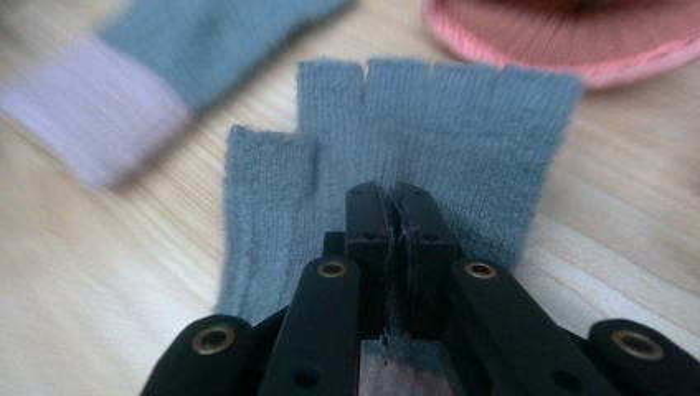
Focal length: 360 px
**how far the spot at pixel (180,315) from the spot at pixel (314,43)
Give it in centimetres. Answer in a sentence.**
The segment joining the spot at pixel (180,315) and the spot at pixel (314,43) has a length of 13.6cm.

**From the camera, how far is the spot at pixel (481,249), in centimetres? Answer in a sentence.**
As far as I can tell, the spot at pixel (481,249) is 10.3cm from the camera.

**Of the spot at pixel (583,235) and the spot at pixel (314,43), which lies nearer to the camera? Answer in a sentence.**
Comparing how far the spot at pixel (583,235) and the spot at pixel (314,43) are from the camera, the nearer is the spot at pixel (583,235).

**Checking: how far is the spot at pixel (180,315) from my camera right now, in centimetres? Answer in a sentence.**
The spot at pixel (180,315) appears at a camera distance of 13.1cm.

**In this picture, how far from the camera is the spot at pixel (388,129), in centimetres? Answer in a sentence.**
The camera is separated from the spot at pixel (388,129) by 11.9cm.

